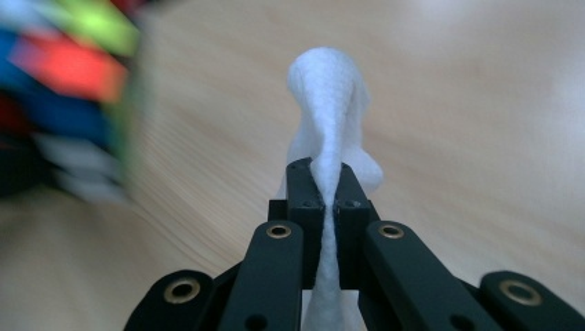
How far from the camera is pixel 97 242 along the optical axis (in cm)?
18.0

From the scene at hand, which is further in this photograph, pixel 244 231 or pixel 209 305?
pixel 244 231

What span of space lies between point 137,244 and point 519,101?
0.790 ft

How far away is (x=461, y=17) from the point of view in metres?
0.24

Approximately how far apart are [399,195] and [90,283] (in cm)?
17.5

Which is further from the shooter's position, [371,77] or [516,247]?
[371,77]

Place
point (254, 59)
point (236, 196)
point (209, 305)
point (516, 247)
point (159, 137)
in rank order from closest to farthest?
point (209, 305), point (516, 247), point (236, 196), point (159, 137), point (254, 59)

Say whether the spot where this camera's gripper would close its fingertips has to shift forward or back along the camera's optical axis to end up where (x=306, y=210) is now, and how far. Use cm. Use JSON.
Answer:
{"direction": "back", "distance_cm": 3.6}

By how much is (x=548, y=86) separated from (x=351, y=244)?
187mm

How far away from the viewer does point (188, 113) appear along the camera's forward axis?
0.24m

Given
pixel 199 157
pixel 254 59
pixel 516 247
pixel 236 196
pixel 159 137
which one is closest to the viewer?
pixel 516 247

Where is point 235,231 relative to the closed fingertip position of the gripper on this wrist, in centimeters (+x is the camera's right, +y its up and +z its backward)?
(-4.0, -3.0, -5.3)

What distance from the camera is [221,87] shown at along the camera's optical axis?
24.8 cm

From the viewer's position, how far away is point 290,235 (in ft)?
0.23

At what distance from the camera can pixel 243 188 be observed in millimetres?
181

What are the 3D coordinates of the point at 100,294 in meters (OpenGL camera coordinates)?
(-0.102, -0.069, -0.158)

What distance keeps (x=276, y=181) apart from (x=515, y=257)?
0.397 ft

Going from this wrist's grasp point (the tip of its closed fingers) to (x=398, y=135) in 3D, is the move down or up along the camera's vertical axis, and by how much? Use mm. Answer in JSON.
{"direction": "up", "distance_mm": 24}

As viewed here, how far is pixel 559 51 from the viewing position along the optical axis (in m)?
0.20

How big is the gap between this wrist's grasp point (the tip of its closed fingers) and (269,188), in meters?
0.07

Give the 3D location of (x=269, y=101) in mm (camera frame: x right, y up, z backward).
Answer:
(-16, 48, -224)

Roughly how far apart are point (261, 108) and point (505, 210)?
0.16 meters

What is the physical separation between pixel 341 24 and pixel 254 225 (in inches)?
7.96

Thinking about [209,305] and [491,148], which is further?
[491,148]

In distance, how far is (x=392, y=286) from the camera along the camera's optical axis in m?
0.06

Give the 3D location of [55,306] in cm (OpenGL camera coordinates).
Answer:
(-12.6, -7.6, -16.0)

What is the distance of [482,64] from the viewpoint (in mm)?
203
